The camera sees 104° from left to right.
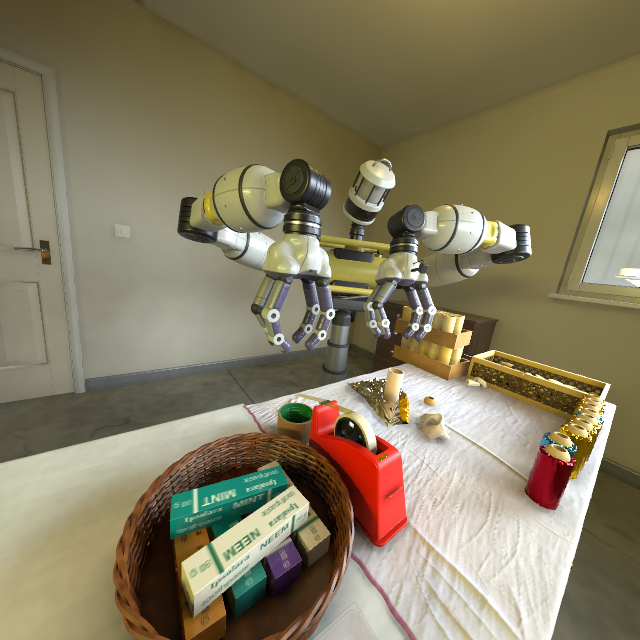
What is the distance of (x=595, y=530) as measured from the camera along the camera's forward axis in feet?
4.102

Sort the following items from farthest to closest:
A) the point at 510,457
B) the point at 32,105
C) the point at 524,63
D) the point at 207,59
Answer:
the point at 207,59 > the point at 524,63 > the point at 32,105 > the point at 510,457

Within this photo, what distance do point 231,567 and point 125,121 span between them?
95.82 inches

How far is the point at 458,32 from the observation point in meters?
1.507

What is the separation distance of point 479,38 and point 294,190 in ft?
6.810

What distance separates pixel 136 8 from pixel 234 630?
111.99 inches

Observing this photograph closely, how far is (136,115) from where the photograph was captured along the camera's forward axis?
1683 millimetres

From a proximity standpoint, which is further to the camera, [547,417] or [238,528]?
[547,417]

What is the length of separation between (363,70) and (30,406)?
10.963 ft

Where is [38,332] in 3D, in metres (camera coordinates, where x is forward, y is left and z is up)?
(1.662, 1.883, -0.084)

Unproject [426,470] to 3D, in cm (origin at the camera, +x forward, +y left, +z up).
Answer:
(51.1, -21.9, -31.0)

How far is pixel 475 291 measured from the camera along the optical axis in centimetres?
226.4

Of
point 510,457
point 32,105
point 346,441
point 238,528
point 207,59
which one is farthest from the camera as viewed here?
point 207,59

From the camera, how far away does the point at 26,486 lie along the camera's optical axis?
0.383 metres

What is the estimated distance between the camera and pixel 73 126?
1530mm

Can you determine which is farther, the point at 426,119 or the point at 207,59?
the point at 426,119

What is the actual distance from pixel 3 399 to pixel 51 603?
7.443ft

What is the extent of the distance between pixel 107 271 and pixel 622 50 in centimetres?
359.7

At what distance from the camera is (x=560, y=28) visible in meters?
1.415

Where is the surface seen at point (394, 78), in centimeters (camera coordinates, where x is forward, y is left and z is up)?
(192.1, -57.6, 186.8)

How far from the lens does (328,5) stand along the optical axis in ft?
4.731

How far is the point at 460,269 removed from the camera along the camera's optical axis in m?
1.075

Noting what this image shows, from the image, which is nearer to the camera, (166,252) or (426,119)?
(166,252)
